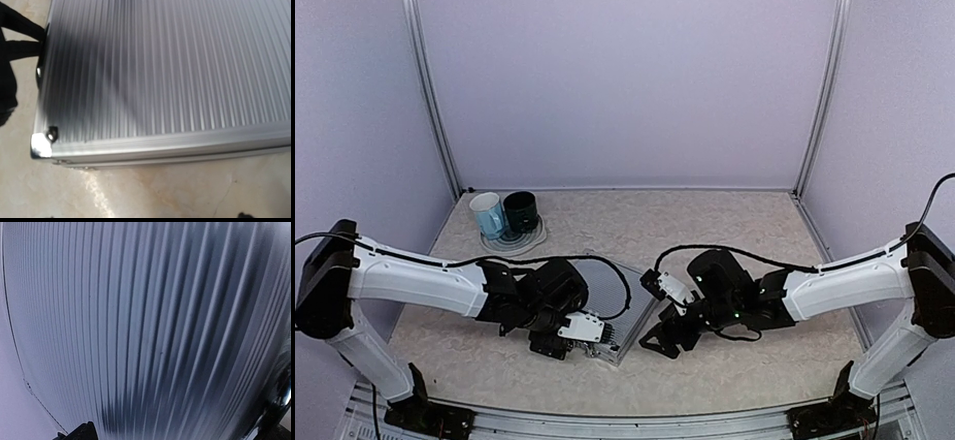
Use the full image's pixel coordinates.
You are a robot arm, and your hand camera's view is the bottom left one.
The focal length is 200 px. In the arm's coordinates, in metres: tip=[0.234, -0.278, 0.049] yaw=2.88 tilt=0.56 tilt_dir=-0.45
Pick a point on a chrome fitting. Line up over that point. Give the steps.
Chrome fitting: pixel (290, 381)
Spot straight below the gripper: (178, 435)
Gap right in the image ≈ 0.043 m
Gap up in the image ≈ 0.053 m
Image right, in the arm's axes = (cos(yaw), sin(yaw)) = (cos(2.88), sin(2.88)) = (-0.966, 0.259)
Image up, in the arm's axes = (-sin(yaw), cos(yaw)) = (-0.259, -0.966)
Move = gap right × image right + gap up × image up = 0.043 × (-0.966, 0.259) + 0.053 × (-0.259, -0.966) = (-0.055, -0.040) m
New position = tip + move = (0.234, -0.278) + (-0.055, -0.040) = (0.179, -0.318) m
Length of the move = √((-0.055)² + (-0.040)²) = 0.068 m
Already lined up (within 0.02 m)? 0.068 ≥ 0.02, so no
